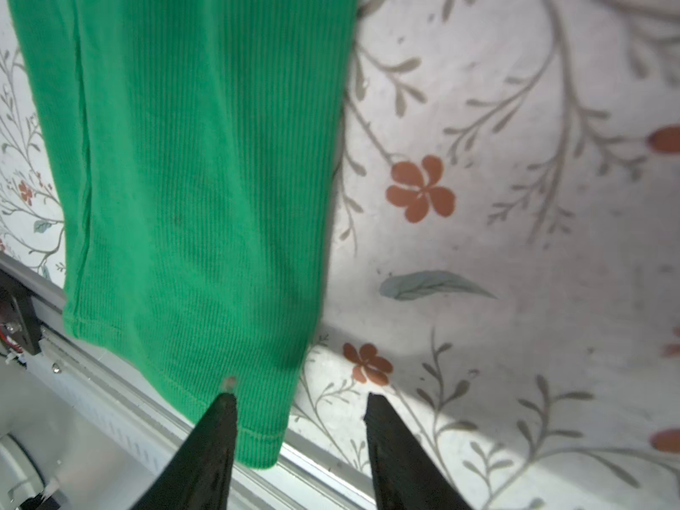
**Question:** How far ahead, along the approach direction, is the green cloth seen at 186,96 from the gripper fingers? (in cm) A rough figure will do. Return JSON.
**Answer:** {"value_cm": 5}

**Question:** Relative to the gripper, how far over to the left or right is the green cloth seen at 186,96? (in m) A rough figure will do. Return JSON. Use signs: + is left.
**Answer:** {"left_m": 0.04}

